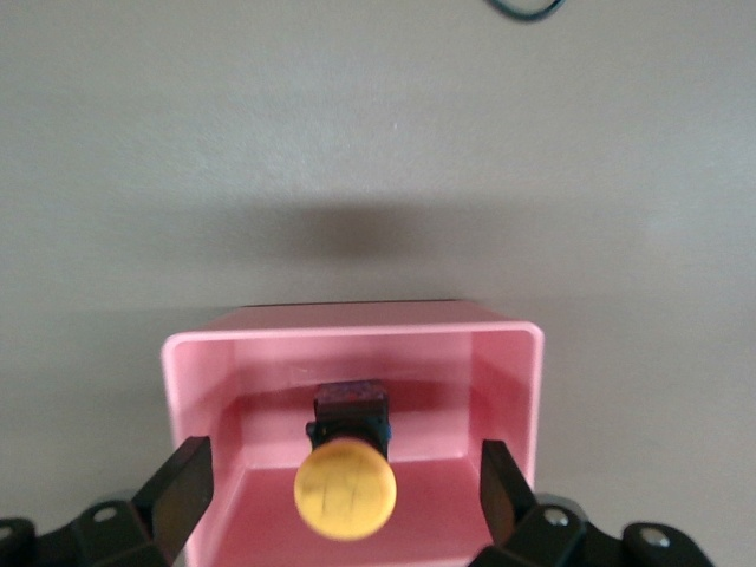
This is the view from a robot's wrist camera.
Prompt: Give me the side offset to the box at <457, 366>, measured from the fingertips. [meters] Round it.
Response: 0.05 m to the right

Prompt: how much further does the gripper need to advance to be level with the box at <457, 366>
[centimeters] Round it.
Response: 9 cm

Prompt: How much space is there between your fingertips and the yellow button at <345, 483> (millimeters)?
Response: 12 mm

